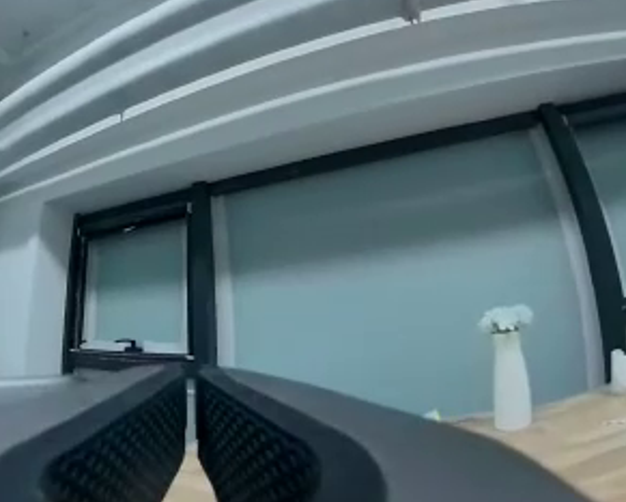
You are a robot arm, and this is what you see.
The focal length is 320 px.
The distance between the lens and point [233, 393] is 93mm.
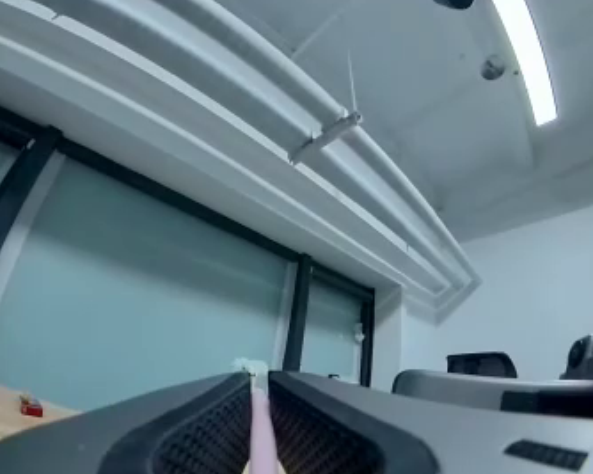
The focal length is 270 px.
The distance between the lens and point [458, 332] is 2595mm.
